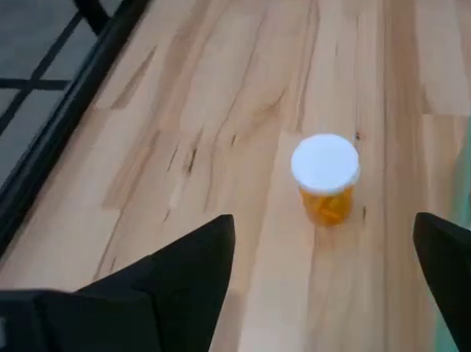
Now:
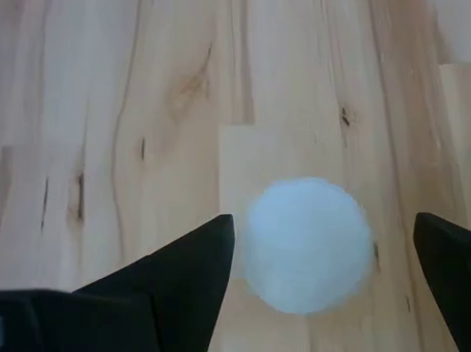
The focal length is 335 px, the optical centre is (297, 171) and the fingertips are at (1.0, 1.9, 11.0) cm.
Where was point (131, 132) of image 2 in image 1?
[228, 130]
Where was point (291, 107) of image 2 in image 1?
[325, 127]
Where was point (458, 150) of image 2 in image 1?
[427, 165]
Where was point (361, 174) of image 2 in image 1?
[363, 169]
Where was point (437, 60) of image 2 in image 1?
[422, 111]
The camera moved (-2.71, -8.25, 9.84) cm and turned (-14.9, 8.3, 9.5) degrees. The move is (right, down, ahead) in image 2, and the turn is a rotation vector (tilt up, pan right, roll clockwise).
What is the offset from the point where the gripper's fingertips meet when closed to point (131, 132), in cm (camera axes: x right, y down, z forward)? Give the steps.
Match in image 1: (228, 130)
Lens distortion: small
With the camera's turn undone = (228, 130) rotated by (14.9, -8.3, -9.5) degrees = (155, 51)
Shift in y = 51 − 132 = -81 px
Pixels from centre = 51 − 171 = -120 px
Depth = (focal length × move down − pixels from centre × move ahead) / shift = (335 × (-8.25) − (-120) × 9.84) / (-81) = (-2763.75 − (-1180.8)) / (-81) = -1582.95 / (-81) = 19.5 cm
Right of the camera = (x − centre x) × depth / focal length = (131 − 297) × 19.5 / 335 = -9.7 cm
Down from the camera = (y − centre y) × depth / focal length = (132 − 171) × 19.5 / 335 = -2.3 cm
From the fingertips = (right, down, depth) − fingertips = (-9.7, -2.3, 19.5) − (1.0, 1.9, 11.0) = (-10.7, -4.2, 8.5) cm
Is that point where the fingertips would close? no
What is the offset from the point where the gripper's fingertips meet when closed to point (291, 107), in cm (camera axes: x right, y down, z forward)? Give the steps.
Match in image 1: (325, 127)
Lens distortion: small
With the camera's turn undone = (325, 127) rotated by (14.9, -8.3, -9.5) degrees = (261, 33)
Shift in y = 33 − 107 = -74 px
Pixels from centre = 33 − 171 = -138 px
Depth = (focal length × move down − pixels from centre × move ahead) / shift = (335 × (-8.25) − (-138) × 9.84) / (-74) = (-2763.75 − (-1357.92)) / (-74) = -1405.83 / (-74) = 19.0 cm
Right of the camera = (x − centre x) × depth / focal length = (291 − 297) × 19.0 / 335 = -0.3 cm
Down from the camera = (y − centre y) × depth / focal length = (107 − 171) × 19.0 / 335 = -3.6 cm
From the fingertips = (right, down, depth) − fingertips = (-0.3, -3.6, 19.0) − (1.0, 1.9, 11.0) = (-1.3, -5.5, 8.0) cm
Is that point where the fingertips would close? no
